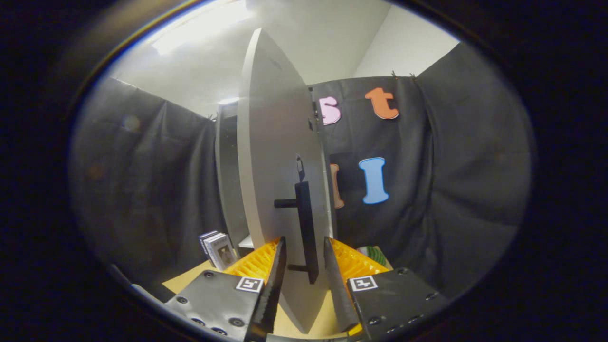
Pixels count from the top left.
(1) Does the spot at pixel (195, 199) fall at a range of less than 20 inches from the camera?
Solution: no
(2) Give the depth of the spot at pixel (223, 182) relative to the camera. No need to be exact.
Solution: Roughly 19 inches.
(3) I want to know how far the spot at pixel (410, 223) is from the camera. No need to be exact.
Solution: Close to 29 inches.
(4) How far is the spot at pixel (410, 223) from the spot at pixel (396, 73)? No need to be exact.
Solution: 46 inches or so.
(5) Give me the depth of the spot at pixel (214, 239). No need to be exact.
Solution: 26 inches from the camera.
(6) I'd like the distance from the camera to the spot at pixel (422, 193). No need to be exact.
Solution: It's about 27 inches away.
